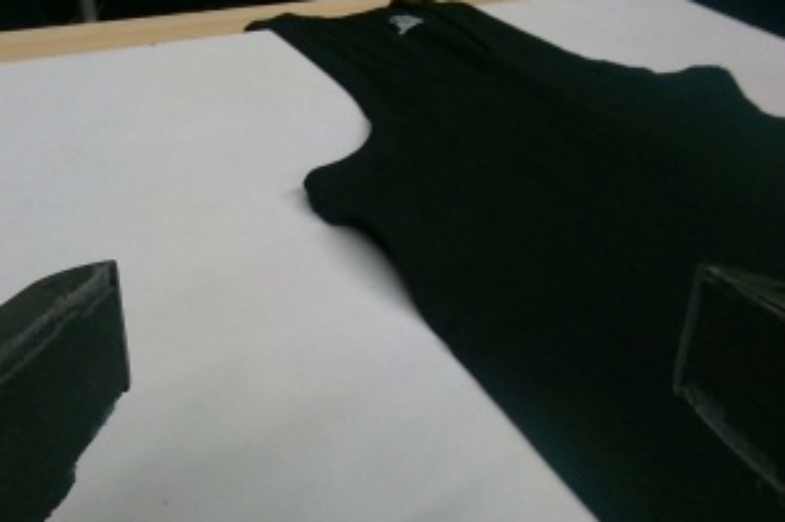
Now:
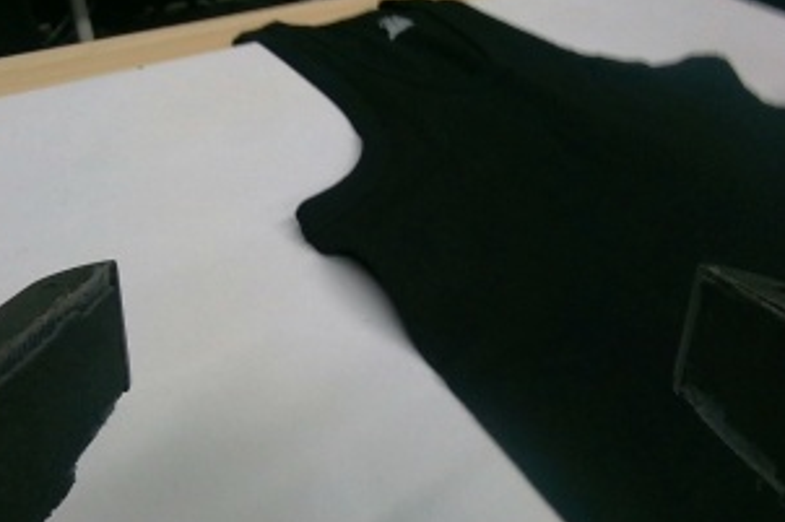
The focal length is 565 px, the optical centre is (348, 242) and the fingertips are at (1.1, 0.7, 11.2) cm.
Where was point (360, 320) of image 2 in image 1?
[365, 287]
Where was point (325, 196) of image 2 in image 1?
[334, 169]
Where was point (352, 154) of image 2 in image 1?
[360, 133]
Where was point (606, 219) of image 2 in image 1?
[610, 207]
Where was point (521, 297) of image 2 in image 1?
[527, 273]
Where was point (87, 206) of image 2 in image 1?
[95, 165]
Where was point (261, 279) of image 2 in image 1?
[267, 243]
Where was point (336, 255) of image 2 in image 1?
[343, 225]
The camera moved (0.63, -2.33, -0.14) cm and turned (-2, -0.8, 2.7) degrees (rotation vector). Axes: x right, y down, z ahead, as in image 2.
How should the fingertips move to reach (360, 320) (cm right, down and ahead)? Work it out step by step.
Same point in image 1: (365, 287)
Lens distortion: small
Without the rotation = (365, 287) rotated by (2, 0.8, -2.7) degrees = (374, 266)
Shift in y = 266 - 320 = -54 px
Pixels from centre = 266 - 242 = 24 px
Depth = (focal length * move down - pixels from centre * move ahead) / shift = (565 * (-2.33) - 24 * (-0.14)) / (-54) = (-1316.45 - (-3.36)) / (-54) = -1313.09 / (-54) = 24.3 cm
Right of the camera = (x - centre x) * depth / focal length = (360 - 348) * 24.3 / 565 = 0.5 cm
Down from the camera = (y - centre y) * depth / focal length = (320 - 242) * 24.3 / 565 = 3.4 cm
From the fingertips = (right, down, depth) - fingertips = (0.5, 3.4, 24.3) - (1.1, 0.7, 11.2) = (-0.6, 2.7, 13.1) cm
Would the fingertips close on that exact spot? no
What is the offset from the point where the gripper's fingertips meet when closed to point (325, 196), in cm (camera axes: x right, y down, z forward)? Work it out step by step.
Same point in image 1: (334, 169)
Lens distortion: small
Without the rotation = (334, 169) rotated by (2, 0.8, -2.7) degrees = (338, 149)
Shift in y = 149 - 196 = -47 px
Pixels from centre = 149 - 242 = -93 px
Depth = (focal length * move down - pixels from centre * move ahead) / shift = (565 * (-2.33) - (-93) * (-0.14)) / (-47) = (-1316.45 - 13.02) / (-47) = -1329.47 / (-47) = 28.3 cm
Right of the camera = (x - centre x) * depth / focal length = (325 - 348) * 28.3 / 565 = -1.2 cm
Down from the camera = (y - centre y) * depth / focal length = (196 - 242) * 28.3 / 565 = -2.3 cm
From the fingertips = (right, down, depth) - fingertips = (-1.2, -2.3, 28.3) - (1.1, 0.7, 11.2) = (-2.3, -3.0, 17.1) cm
Would the fingertips close on that exact spot? no
